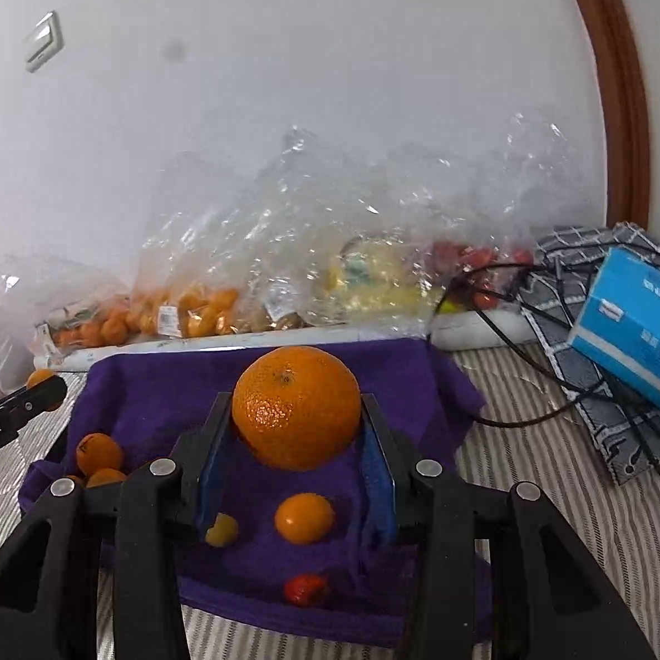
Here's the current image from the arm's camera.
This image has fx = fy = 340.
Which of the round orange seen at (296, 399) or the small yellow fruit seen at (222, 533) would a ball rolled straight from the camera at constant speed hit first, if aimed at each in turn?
the round orange

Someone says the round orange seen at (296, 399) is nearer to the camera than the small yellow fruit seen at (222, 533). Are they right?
yes

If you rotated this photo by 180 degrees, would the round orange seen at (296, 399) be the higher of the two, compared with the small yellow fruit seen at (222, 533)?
no

